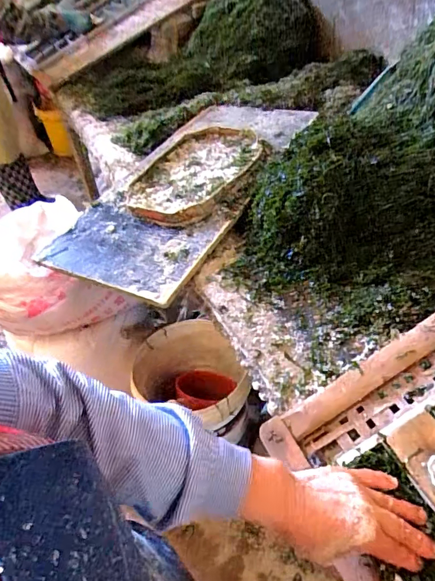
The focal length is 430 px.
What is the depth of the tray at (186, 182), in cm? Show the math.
Endpoints: (141, 217), (253, 131)
Physical size ≈ 32.1 cm
Apparent size = sqrt((253 - 141)^2 + (217 - 131)^2) = 141 px
Depth = focal length * physical size / apparent size = 430 * 32.1 / 141 = 97.9 cm
